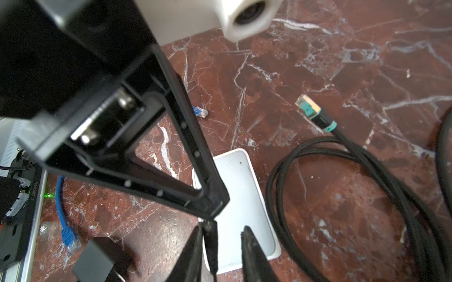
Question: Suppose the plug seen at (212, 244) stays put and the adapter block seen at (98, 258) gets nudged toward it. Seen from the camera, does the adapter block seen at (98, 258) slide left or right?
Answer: right

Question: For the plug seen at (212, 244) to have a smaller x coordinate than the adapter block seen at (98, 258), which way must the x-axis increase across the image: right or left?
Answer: left

